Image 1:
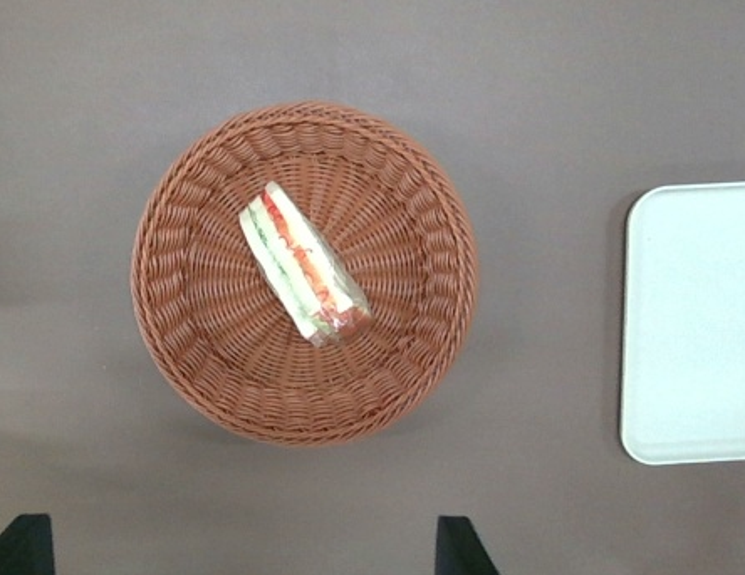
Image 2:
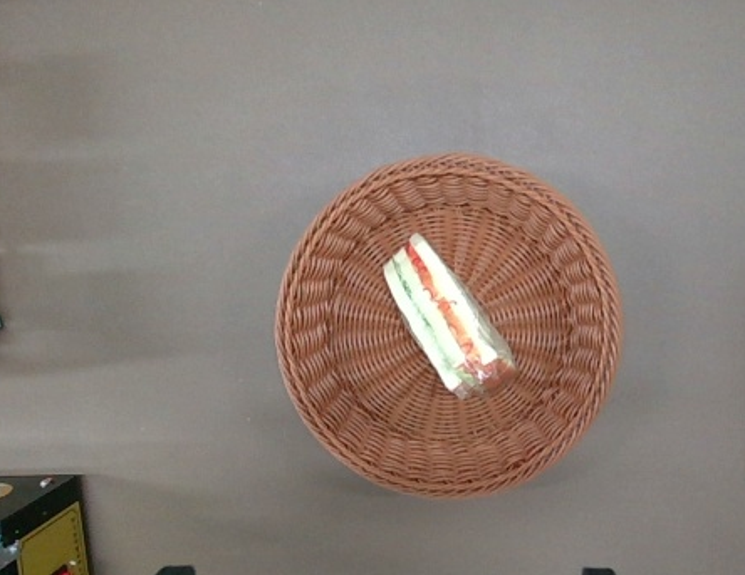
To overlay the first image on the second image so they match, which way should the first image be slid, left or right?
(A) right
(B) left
A
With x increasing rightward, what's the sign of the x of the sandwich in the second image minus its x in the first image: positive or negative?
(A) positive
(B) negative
A
